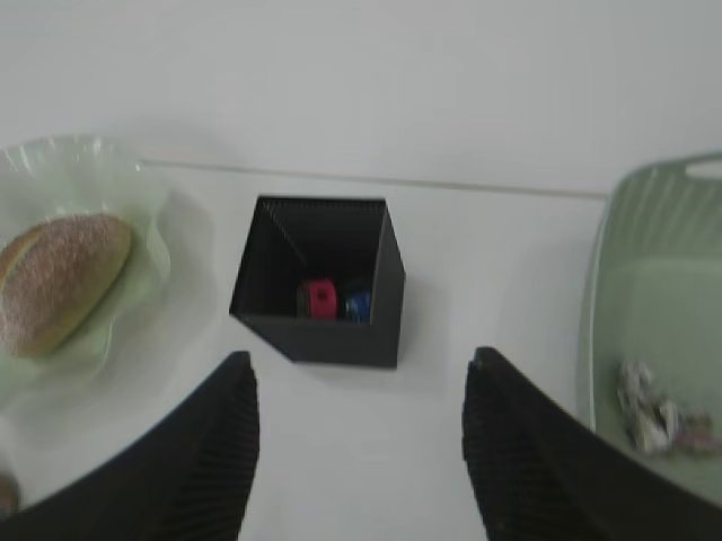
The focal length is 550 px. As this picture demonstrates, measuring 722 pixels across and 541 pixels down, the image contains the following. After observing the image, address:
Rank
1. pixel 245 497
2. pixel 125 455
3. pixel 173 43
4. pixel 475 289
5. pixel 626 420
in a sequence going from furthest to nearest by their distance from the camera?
1. pixel 173 43
2. pixel 475 289
3. pixel 626 420
4. pixel 245 497
5. pixel 125 455

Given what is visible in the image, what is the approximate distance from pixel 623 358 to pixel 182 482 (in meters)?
0.315

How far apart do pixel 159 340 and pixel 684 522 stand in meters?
0.383

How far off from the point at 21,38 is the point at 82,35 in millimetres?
73

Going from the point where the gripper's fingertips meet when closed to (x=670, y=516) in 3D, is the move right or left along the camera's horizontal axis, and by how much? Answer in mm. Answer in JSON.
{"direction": "right", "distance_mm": 36}

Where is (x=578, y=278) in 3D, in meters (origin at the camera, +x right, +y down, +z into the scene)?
(0.139, 0.020, 0.360)

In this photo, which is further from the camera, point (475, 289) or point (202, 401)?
point (475, 289)

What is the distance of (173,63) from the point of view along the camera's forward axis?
520mm

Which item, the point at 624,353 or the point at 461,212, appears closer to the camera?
the point at 624,353

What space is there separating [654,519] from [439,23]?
0.478 meters

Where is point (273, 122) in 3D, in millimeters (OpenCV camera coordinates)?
(-75, -106, 467)

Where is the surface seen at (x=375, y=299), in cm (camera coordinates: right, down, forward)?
(0.6, 2.5, 27.3)

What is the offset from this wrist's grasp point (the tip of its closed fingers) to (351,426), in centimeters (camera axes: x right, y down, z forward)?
(-0.6, 8.6, 22.4)

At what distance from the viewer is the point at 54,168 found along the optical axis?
435mm

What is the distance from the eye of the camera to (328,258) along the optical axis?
1.189ft

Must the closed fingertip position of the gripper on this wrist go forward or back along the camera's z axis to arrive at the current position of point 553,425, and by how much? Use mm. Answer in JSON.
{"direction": "back", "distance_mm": 35}

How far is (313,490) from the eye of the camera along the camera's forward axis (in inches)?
13.14

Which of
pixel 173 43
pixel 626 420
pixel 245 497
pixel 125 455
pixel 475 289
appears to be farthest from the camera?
pixel 173 43

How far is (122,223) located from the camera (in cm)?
41.6

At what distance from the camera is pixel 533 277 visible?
0.365m

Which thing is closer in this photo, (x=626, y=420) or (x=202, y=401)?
(x=202, y=401)

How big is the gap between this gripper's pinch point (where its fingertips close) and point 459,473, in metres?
0.235

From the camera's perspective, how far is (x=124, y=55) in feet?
1.760

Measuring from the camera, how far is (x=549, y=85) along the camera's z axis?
1.413 feet

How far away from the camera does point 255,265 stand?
298mm

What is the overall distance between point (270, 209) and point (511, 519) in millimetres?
243

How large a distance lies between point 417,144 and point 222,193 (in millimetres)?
159
